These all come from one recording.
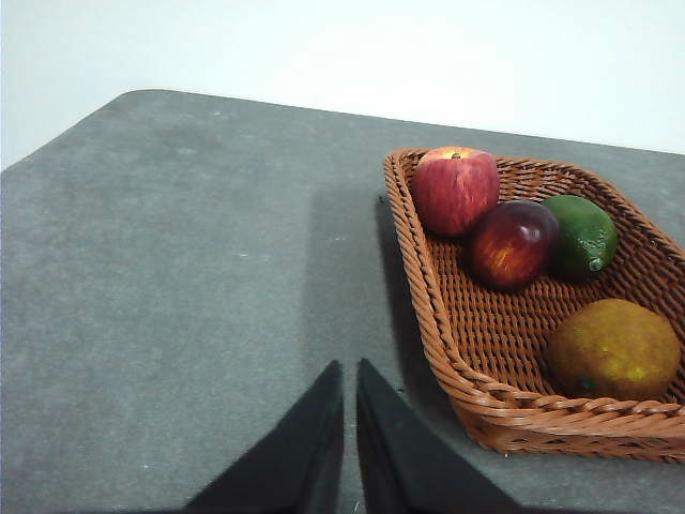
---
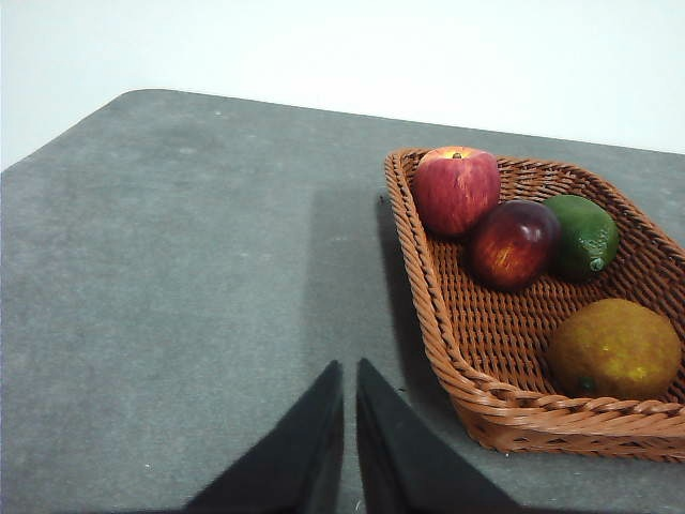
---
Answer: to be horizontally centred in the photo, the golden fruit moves left.
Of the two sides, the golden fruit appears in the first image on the right.
